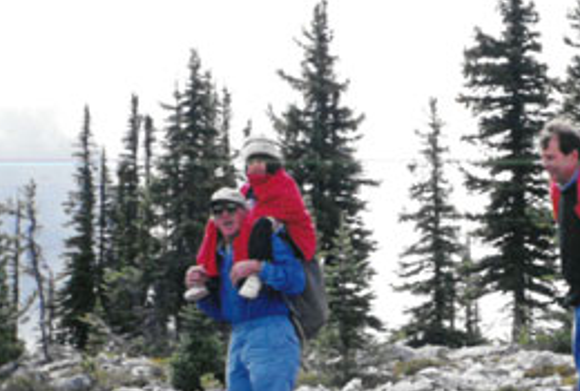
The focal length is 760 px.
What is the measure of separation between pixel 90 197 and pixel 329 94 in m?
25.9

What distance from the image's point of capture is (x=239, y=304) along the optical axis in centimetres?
556

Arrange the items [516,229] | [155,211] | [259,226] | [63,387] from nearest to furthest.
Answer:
[259,226], [63,387], [516,229], [155,211]

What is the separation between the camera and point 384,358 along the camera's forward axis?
1477 centimetres

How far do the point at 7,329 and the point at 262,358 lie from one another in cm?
1395

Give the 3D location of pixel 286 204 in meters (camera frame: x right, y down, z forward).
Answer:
(-0.01, 0.07, 5.46)

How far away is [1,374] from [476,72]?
18.4 metres

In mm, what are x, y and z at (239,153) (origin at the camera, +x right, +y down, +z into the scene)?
(-349, -294, 5725)

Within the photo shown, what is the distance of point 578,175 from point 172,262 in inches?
986

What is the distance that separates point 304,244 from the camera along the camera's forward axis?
5505 millimetres

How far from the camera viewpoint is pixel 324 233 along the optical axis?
29865 millimetres

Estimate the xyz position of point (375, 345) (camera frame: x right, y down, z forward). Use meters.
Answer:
(1.77, 3.08, 15.36)

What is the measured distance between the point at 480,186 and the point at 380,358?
12.4 m

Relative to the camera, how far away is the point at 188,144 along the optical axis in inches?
1287

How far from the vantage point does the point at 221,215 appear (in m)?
5.71

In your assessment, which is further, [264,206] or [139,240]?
[139,240]

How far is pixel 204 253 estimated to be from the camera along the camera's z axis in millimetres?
5833

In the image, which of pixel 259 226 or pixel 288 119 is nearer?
pixel 259 226

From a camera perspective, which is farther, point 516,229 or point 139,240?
point 139,240

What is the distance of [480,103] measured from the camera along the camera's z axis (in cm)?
2685

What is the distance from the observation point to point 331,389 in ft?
40.8

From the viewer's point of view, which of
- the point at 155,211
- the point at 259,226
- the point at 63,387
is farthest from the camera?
the point at 155,211

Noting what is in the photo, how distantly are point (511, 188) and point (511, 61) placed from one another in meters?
4.64
